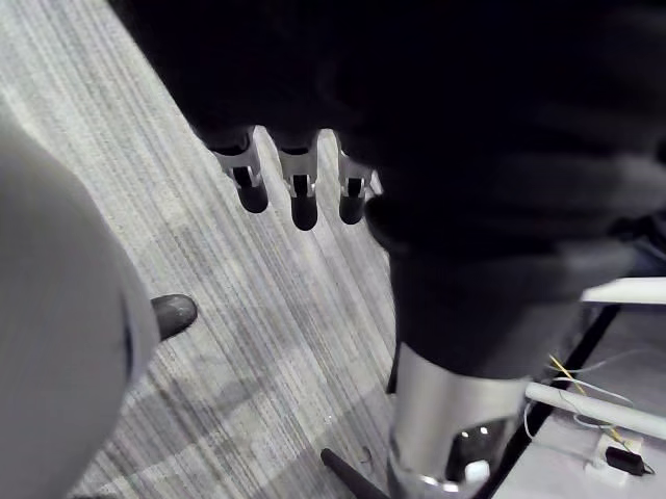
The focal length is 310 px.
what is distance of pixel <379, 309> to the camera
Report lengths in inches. ~29.4 inches.
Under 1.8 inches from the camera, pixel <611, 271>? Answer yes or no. No.
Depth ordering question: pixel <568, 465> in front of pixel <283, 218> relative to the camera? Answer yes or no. No.
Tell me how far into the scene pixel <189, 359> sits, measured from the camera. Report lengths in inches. ~21.3 inches.
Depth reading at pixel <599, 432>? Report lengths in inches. ~32.3 inches.
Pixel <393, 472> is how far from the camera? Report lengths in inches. ~5.3 inches.
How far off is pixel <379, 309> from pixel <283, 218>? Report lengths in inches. ~12.2 inches.
